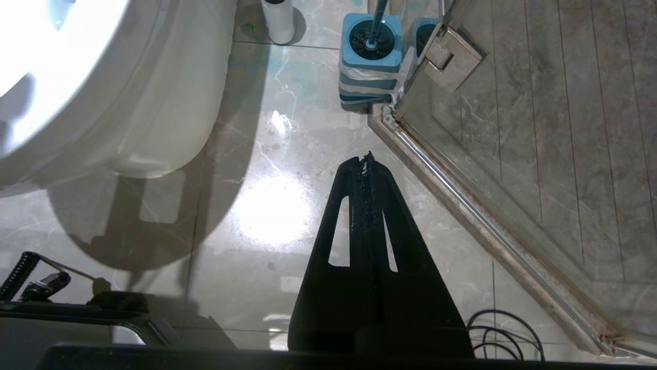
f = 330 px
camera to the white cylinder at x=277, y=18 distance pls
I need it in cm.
65.9
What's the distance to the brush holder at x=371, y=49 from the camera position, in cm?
50.3
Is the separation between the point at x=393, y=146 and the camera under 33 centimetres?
No
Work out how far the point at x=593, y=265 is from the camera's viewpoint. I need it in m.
0.505
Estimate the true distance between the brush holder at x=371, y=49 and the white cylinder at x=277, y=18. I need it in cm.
26.3
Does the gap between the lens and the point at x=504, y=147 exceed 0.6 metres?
No
